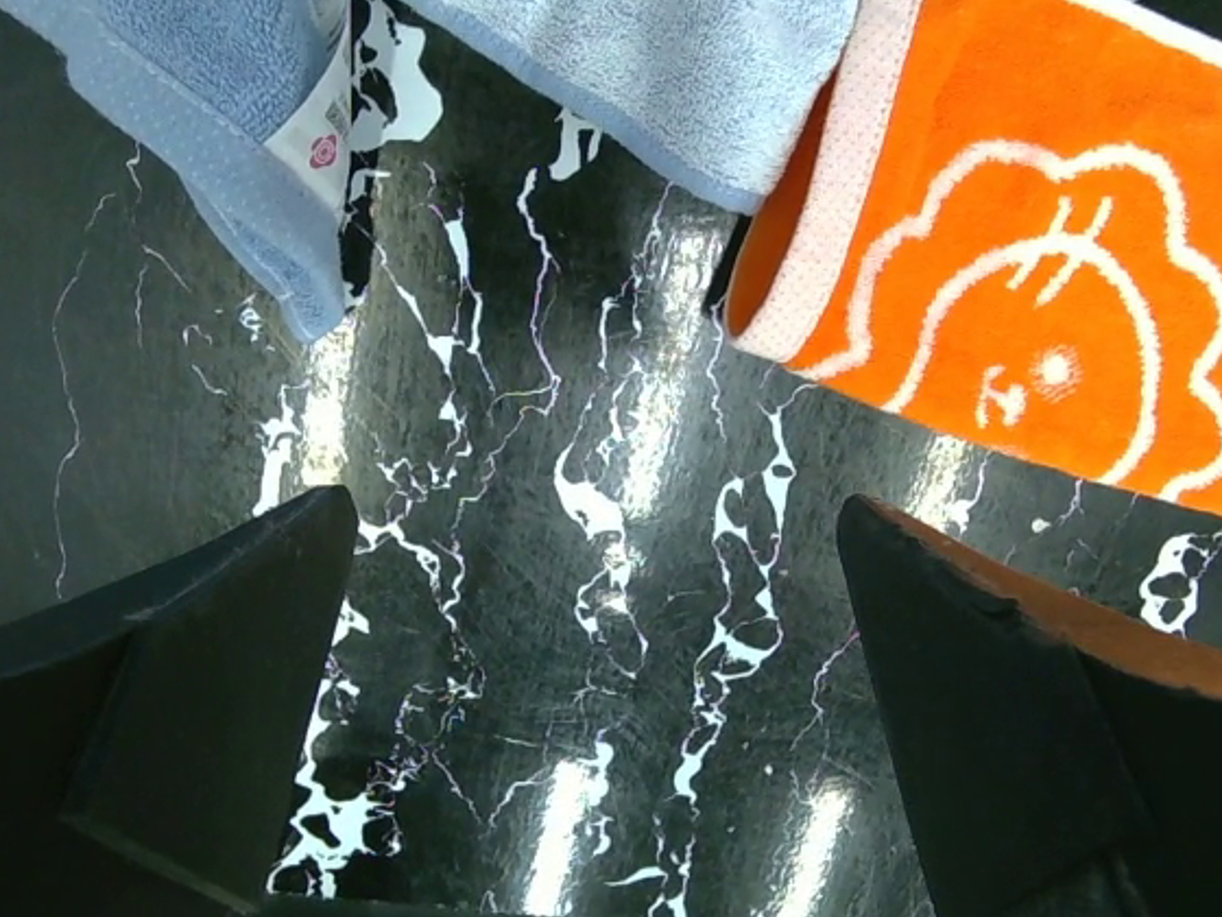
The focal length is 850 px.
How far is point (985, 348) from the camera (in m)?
0.258
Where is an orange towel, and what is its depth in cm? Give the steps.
Pixel: (1024, 243)
Endpoints: (996, 449), (1179, 26)
Span in pixels = √((1179 − 996)² + (449 − 26)²) = 461 px
Physical span ≈ 13.3 cm
Distance = focal length × physical span ÷ span in pixels = 850 × 13.3 ÷ 461 = 24.5 cm
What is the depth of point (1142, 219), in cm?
25.4
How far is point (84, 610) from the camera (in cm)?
9.0
